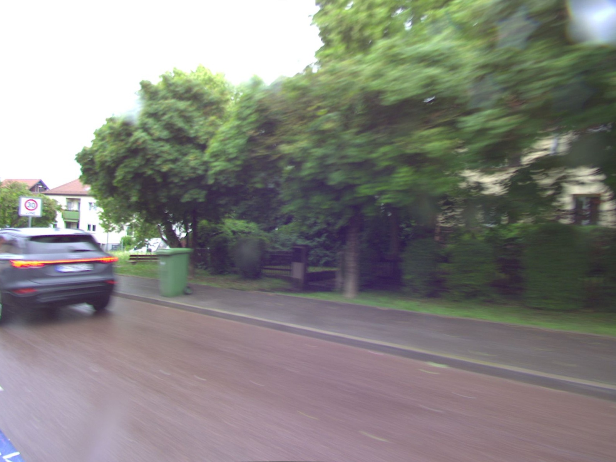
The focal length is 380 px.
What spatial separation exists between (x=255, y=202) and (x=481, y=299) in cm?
594

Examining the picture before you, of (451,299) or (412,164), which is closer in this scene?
(412,164)

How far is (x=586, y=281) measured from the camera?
25.3ft

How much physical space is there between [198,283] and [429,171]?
7.26m

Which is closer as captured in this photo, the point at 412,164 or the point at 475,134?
the point at 475,134

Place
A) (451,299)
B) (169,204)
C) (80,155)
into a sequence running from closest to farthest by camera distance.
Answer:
(451,299)
(80,155)
(169,204)

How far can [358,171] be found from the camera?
24.4ft

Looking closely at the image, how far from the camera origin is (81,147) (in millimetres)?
10242

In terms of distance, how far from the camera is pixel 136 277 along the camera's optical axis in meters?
6.56

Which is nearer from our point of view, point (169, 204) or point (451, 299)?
point (451, 299)

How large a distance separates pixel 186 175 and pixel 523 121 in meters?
7.03

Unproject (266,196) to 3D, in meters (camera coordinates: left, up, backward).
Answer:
(1.16, 0.95, -10.71)

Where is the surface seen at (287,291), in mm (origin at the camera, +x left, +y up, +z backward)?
(638, -1822, -11853)

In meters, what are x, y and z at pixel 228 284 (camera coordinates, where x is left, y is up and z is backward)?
(2.51, -1.64, -11.95)

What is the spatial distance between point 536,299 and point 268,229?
13.8 m

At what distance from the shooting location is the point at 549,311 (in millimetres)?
7792

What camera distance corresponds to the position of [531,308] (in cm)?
787

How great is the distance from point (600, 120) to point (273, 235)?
15.0m

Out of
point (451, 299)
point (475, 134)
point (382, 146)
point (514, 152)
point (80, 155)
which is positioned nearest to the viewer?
point (514, 152)

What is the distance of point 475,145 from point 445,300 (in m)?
4.08

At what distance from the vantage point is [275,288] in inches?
479

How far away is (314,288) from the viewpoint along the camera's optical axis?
1315 centimetres

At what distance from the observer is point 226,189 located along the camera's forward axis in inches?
406
